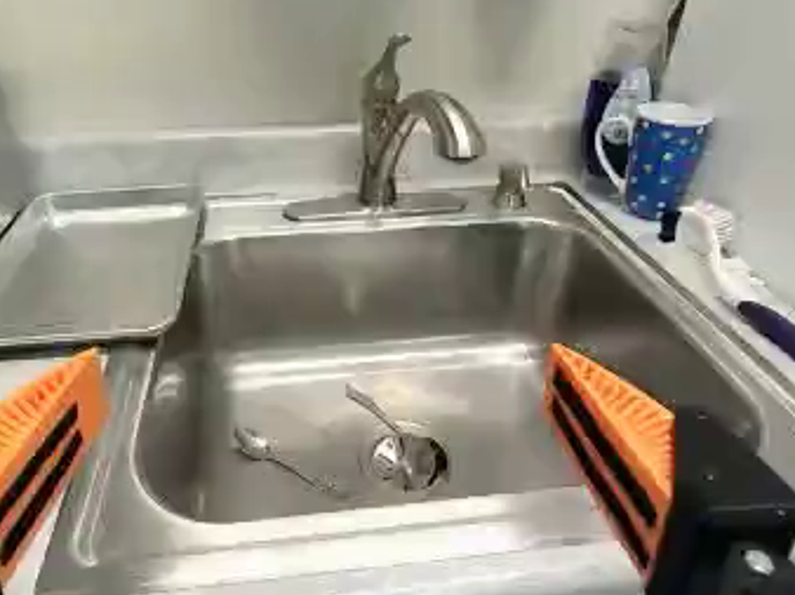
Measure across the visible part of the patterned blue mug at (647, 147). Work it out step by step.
Real size ≈ 14.5 cm
Edges: (628, 207), (663, 102)
Apparent size = √((663 − 628)² + (207 − 102)²) = 111 px
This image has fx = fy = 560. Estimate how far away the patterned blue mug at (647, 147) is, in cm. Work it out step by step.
Depth = focal length × real size / apparent size = 560 × 14.5 / 111 = 73.2 cm
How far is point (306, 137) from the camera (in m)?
0.832
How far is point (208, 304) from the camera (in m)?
0.740
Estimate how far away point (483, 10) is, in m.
0.788
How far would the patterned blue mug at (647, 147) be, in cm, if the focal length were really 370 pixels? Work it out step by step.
Depth = focal length × real size / apparent size = 370 × 14.5 / 111 = 48.3 cm
